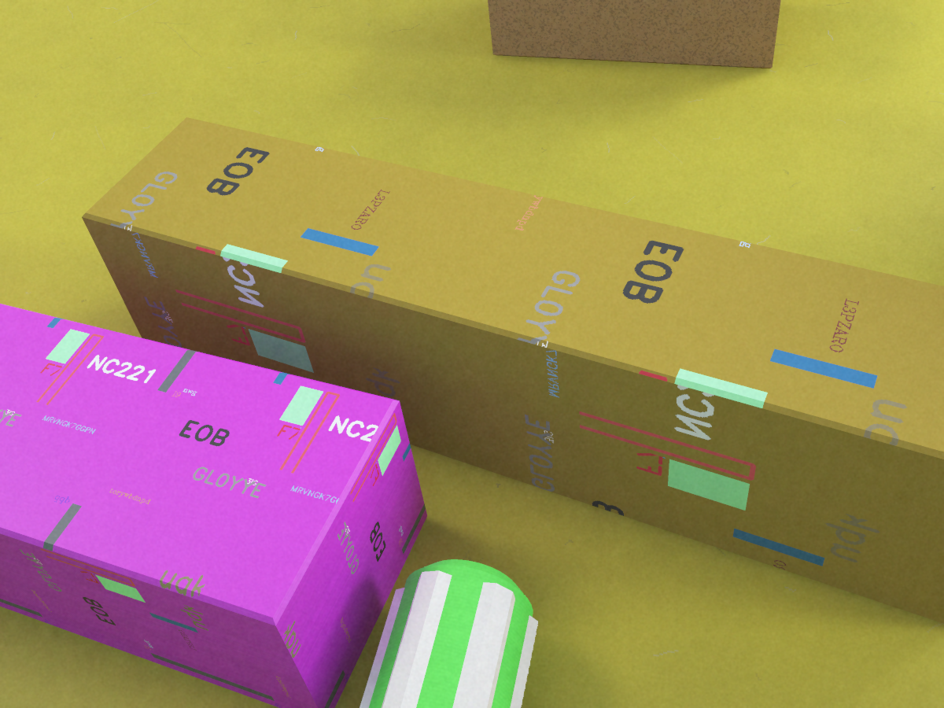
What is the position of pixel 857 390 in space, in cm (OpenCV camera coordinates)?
(6.3, 0.6, 16.8)

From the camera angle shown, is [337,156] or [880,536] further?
[337,156]

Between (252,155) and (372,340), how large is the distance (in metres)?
0.057

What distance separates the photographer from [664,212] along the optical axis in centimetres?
27.4

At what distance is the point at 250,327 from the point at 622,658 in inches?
4.11

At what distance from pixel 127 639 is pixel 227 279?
7.4cm

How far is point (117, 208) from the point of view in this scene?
222 millimetres

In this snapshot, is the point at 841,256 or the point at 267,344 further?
the point at 841,256

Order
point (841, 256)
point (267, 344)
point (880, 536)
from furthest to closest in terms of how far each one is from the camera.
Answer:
point (841, 256) > point (267, 344) > point (880, 536)

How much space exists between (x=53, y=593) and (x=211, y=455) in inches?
1.66

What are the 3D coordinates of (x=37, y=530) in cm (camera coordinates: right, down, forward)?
(-7.5, 3.0, 17.6)

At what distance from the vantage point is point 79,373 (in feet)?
0.657

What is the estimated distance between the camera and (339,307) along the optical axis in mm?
203

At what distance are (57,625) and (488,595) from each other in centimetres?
9.3

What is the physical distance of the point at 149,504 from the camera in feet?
0.581

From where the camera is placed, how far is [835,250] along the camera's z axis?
0.258 meters

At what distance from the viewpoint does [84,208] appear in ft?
0.993

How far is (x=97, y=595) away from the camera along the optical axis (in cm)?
18.2

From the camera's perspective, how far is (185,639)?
7.15 inches

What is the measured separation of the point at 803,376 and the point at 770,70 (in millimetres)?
172

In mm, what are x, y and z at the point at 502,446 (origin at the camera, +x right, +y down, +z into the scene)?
(6, 19, 213)

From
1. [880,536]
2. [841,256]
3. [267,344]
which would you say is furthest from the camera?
[841,256]

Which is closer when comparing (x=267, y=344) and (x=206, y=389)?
(x=206, y=389)
